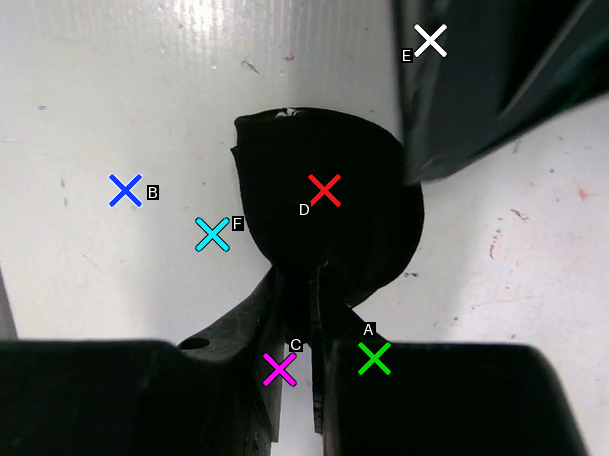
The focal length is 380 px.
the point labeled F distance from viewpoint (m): 0.158
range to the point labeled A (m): 0.033
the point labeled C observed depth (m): 0.115
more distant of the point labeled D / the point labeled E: point labeled D
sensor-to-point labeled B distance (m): 0.150
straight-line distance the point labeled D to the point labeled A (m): 0.101
